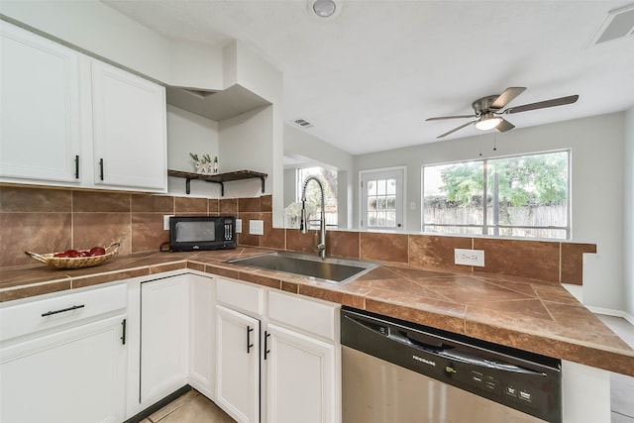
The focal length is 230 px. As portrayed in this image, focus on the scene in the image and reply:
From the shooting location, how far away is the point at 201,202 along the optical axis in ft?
6.91

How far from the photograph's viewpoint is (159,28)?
153 centimetres

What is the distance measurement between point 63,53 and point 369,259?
6.71 feet

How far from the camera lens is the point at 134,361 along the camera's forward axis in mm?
1213

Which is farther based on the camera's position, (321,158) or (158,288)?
(321,158)

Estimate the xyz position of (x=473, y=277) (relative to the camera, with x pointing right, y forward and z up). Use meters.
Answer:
(0.72, 1.04, -0.31)

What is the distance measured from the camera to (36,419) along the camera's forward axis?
37.1 inches

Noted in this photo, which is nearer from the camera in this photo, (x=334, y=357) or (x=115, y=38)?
(x=334, y=357)

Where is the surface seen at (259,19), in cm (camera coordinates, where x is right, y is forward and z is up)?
(-37, 143, 122)

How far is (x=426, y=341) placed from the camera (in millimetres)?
708

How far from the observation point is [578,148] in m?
3.03

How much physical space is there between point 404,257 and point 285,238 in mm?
903

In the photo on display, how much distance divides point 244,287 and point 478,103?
2915mm

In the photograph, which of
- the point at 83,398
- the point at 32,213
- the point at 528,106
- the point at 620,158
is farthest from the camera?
the point at 620,158

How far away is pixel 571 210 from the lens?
306 cm

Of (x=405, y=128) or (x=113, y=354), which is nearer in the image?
(x=113, y=354)

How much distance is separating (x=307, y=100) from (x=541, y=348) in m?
2.59

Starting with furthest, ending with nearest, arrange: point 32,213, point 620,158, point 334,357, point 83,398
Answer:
point 620,158 → point 32,213 → point 83,398 → point 334,357

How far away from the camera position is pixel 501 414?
1.98 ft

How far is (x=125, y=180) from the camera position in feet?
4.71

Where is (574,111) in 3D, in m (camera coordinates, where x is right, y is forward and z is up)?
(3.19, 2.80, 1.24)

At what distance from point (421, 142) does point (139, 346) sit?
4444 millimetres

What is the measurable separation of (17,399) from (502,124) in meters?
3.96
